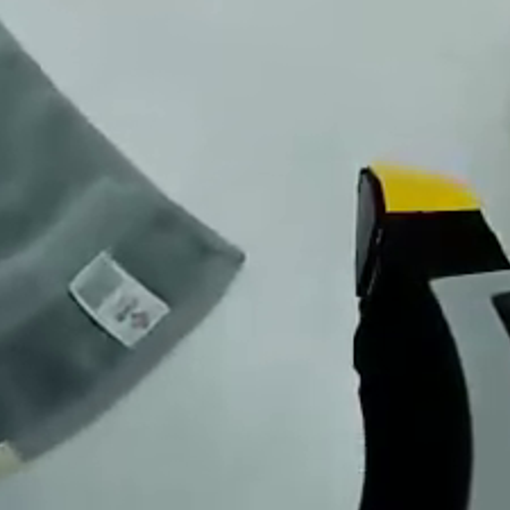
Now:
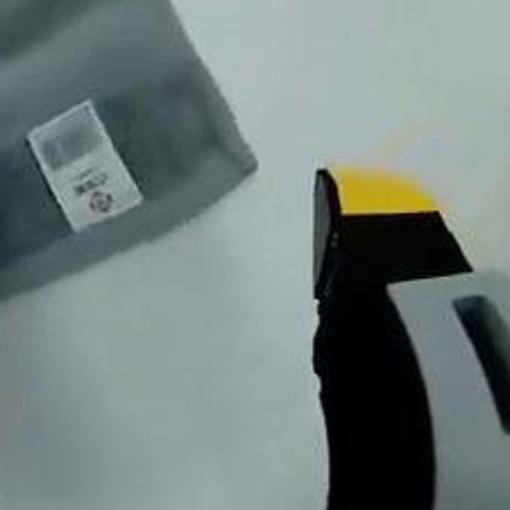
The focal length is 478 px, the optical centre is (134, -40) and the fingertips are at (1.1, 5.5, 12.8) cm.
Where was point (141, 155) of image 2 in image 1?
[155, 278]
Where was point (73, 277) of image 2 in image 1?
[141, 383]
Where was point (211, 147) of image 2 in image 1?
[205, 255]
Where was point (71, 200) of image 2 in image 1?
[117, 326]
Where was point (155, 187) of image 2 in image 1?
[174, 296]
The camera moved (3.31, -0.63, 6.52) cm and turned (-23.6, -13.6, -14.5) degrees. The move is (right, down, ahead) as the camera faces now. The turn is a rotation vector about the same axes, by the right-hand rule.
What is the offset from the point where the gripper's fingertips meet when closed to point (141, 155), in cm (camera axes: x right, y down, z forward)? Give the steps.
Match in image 1: (155, 278)
Lens distortion: too large to triangulate
Estimated depth ≈ 18.1 cm
Right of the camera ≈ 0.3 cm
Down from the camera ≈ 7.9 cm
From the fingertips = (right, down, depth) - fingertips = (0.3, 7.9, 18.1) - (1.1, 5.5, 12.8) = (-0.8, 2.4, 5.3) cm
Between the fingers? no
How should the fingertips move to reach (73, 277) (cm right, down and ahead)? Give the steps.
Match in image 1: (141, 383)
Lens distortion: too large to triangulate
Estimated depth ≈ 15.7 cm
Right of the camera ≈ -2.4 cm
Down from the camera ≈ 12.5 cm
From the fingertips = (right, down, depth) - fingertips = (-2.4, 12.5, 15.7) - (1.1, 5.5, 12.8) = (-3.5, 7.0, 2.9) cm
Between the fingers? no
